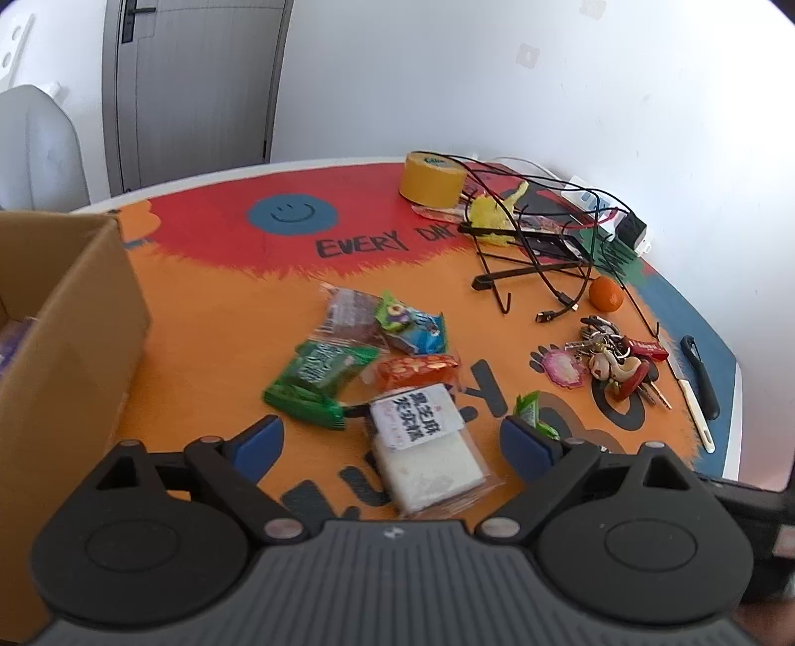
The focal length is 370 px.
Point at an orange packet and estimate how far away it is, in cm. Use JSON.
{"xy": [415, 373], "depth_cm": 21.9}
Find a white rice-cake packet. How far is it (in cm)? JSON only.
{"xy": [427, 447], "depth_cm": 18.5}
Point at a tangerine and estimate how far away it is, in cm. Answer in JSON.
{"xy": [605, 293], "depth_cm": 36.2}
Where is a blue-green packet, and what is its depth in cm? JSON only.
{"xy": [412, 326], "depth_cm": 24.8}
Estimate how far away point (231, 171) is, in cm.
41.6
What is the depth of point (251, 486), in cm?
7.2
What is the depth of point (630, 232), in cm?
48.7
